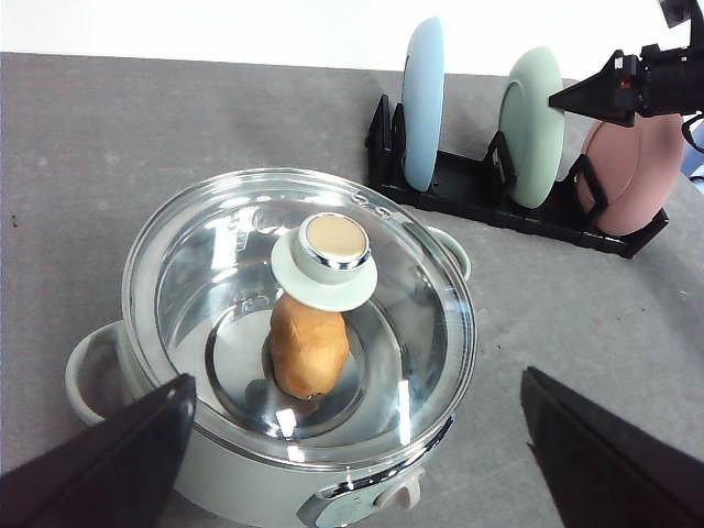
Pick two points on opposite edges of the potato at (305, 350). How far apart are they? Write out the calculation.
Real span ≈ 6.2 cm
Opposite edges: (269, 338), (343, 364)
Apparent span = √((343 − 269)² + (364 − 338)²) = 78 px
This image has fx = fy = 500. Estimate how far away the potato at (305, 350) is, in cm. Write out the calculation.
Depth = focal length × real span / apparent span = 500 × 6.2 / 78 = 39.7 cm
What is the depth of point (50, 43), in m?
0.643
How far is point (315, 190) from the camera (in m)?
0.418
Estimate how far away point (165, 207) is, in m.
0.347
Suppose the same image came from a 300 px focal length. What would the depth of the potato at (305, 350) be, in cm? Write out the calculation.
Depth = focal length × real span / apparent span = 300 × 6.2 / 78 = 23.8 cm
